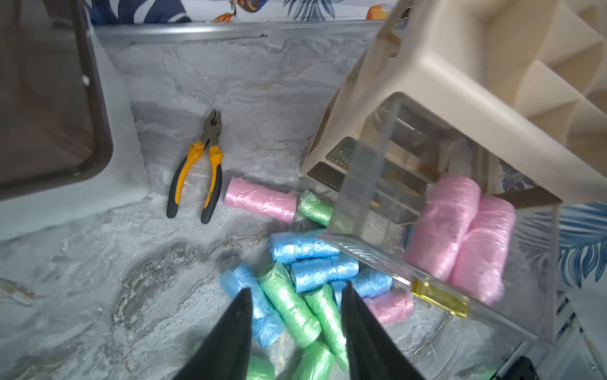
> Check the length of the green roll @ x=302, y=323. In centimetres, please.
10.4 cm
> How far is the pink roll @ x=443, y=222 from me, looking through this camera, in centimetres?
18.9 cm
> Which would the camera see as farther away: the green roll @ x=302, y=323 or the beige organizer?
The green roll
